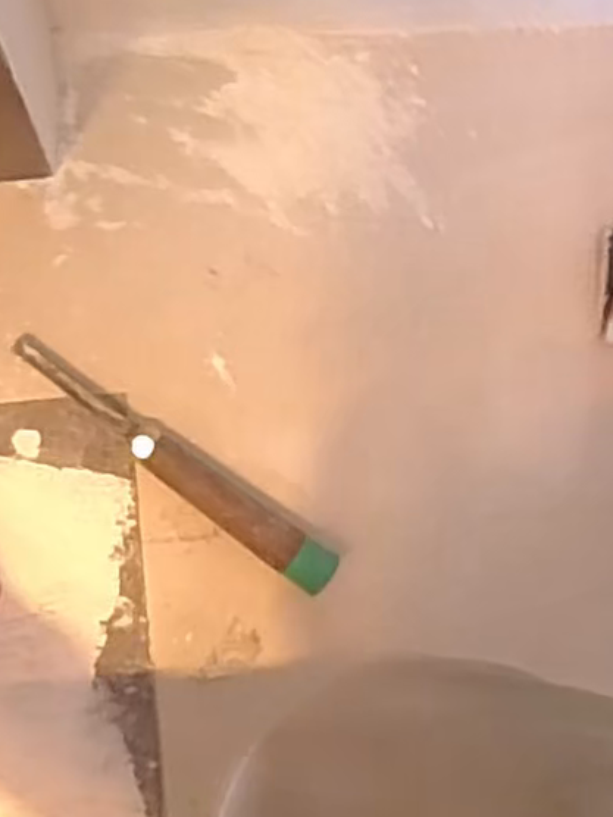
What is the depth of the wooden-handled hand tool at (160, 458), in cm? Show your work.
Opposite edges: (15, 339), (333, 578)
Actual size across the line of sight ~ 20.8 cm
Size in the image = sqrt((333 - 15)**2 + (578 - 339)**2) = 398 px
Focal length ~ 1020 px
Depth = focal length * actual size / size in the image = 1020 * 20.8 / 398 = 53.3 cm
